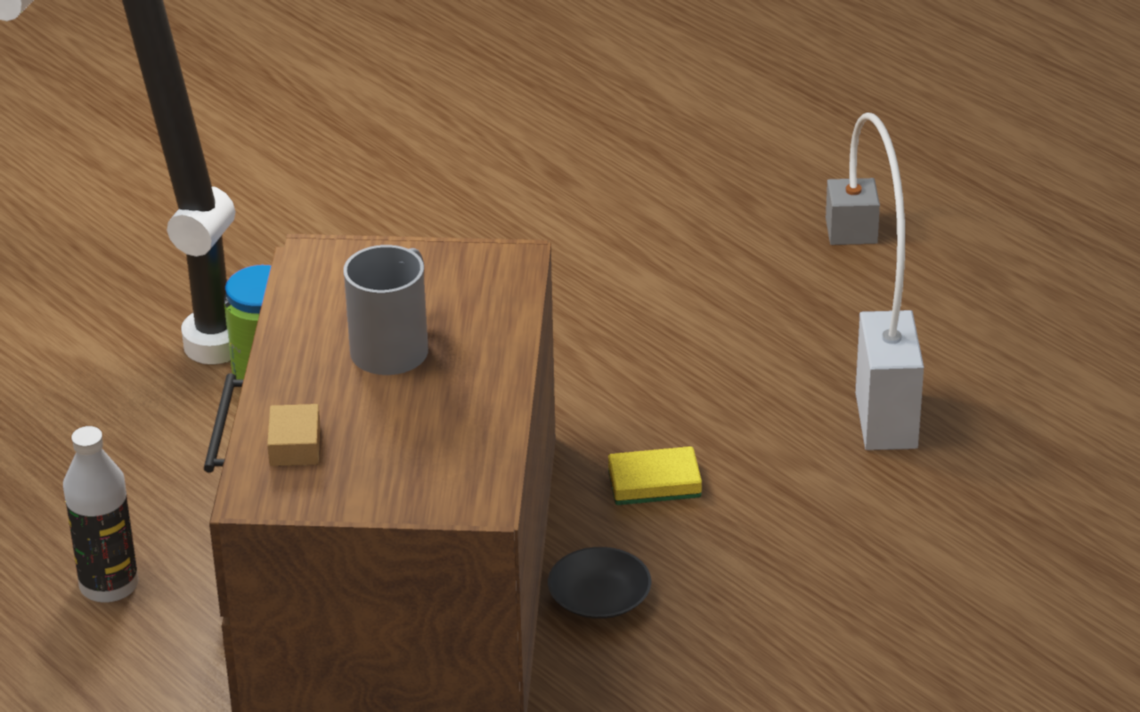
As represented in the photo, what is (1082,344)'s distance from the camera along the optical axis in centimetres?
343.8

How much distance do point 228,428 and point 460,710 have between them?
564 mm

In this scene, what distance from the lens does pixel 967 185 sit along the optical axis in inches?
145.59

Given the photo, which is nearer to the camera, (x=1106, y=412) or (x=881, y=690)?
(x=881, y=690)

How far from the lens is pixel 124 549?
3.09 m

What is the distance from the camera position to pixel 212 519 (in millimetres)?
2815

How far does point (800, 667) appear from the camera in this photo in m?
3.02

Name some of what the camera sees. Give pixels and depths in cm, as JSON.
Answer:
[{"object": "bowl", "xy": [599, 582], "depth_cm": 312.1}, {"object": "box", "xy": [294, 434], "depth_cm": 285.6}]

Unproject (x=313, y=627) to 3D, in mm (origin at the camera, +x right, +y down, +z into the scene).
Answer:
(-250, 264, 2873)

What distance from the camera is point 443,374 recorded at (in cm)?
297.2

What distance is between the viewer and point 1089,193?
12.074 feet

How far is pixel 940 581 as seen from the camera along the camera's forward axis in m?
3.12

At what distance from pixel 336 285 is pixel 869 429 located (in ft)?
2.05

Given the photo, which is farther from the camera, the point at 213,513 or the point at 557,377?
the point at 557,377

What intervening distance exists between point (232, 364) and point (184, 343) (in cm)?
7.9

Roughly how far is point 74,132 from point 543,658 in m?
1.17

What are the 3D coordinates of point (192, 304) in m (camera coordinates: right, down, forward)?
(-0.436, -0.059, 3.410)

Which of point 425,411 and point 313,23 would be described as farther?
point 313,23
